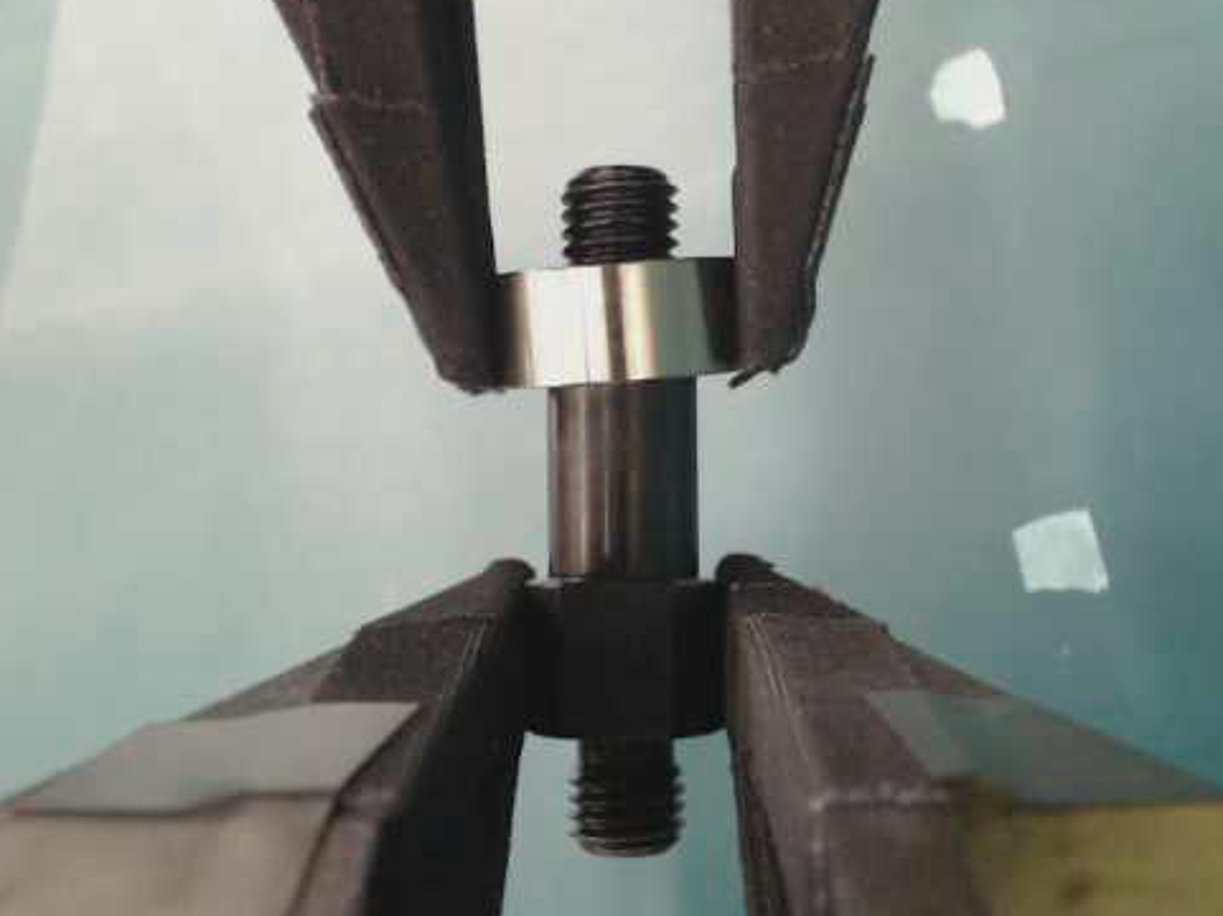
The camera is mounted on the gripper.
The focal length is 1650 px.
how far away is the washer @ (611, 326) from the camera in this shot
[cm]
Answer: 15.7 cm from the camera.
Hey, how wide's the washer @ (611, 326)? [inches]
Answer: roughly 0.4 in
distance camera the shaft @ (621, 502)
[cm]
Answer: The camera is 16.1 cm from the shaft @ (621, 502).
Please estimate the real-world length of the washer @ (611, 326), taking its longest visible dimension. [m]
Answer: Best guess, 0.020 m.
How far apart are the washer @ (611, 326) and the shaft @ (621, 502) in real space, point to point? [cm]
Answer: Roughly 1.7 cm in a straight line.
